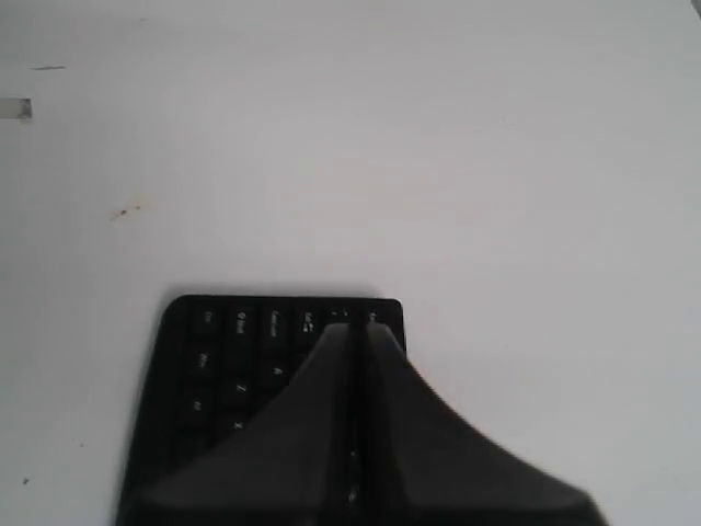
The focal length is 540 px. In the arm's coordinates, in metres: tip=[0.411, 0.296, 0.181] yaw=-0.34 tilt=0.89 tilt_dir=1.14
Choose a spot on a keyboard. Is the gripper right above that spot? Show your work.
Keyboard: pixel (230, 351)
Spot straight below the gripper: (299, 489)
Gap right in the picture: about -0.044 m
Gap up in the picture: about 0.066 m
Picture right, in the arm's axes = (cos(yaw), sin(yaw)) = (cos(-0.34), sin(-0.34)) = (0.943, -0.333)
Picture up, in the arm's axes = (-sin(yaw), cos(yaw)) = (0.333, 0.943)
Move = gap right * picture right + gap up * picture up = -0.044 * (0.943, -0.333) + 0.066 * (0.333, 0.943) = (-0.020, 0.077) m
New position = tip + move = (0.411, 0.296) + (-0.020, 0.077) = (0.391, 0.373) m
Distance to move = sqrt((-0.020)^2 + 0.077^2) = 0.080 m
Lined up (within 0.02 m)? 0.080 >= 0.02, so no
